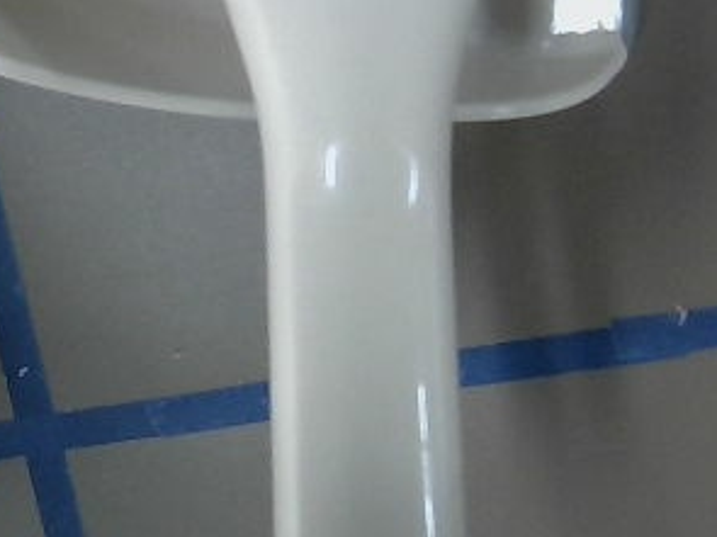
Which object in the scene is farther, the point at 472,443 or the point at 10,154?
the point at 472,443

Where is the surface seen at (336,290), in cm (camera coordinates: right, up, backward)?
(-0.3, -0.3, -13.9)

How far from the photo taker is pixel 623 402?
0.887 ft

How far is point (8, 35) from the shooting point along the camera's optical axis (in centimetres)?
19.8

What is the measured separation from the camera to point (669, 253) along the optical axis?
0.850 ft

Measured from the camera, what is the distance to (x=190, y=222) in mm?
257

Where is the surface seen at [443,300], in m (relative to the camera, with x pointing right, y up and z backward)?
(0.011, -0.004, -0.143)

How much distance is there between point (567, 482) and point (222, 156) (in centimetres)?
11.4

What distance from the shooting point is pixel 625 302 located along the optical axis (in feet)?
0.862

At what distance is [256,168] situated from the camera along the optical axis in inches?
9.98

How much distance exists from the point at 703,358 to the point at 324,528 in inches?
6.03

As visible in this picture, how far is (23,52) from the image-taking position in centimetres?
19.7

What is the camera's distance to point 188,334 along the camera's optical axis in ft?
0.872

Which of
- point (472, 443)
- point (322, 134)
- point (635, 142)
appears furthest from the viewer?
point (472, 443)

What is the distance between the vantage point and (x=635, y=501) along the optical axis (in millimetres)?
278

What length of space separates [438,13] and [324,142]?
22 millimetres

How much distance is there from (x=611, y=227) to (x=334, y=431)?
0.135 metres

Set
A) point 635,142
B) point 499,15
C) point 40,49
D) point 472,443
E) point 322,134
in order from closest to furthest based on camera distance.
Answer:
1. point 322,134
2. point 40,49
3. point 499,15
4. point 635,142
5. point 472,443

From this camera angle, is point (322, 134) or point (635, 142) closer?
point (322, 134)

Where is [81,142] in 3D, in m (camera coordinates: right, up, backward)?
(-0.063, 0.029, -0.252)

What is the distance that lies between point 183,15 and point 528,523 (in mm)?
150

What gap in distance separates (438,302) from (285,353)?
2.0 centimetres

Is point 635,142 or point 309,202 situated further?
point 635,142
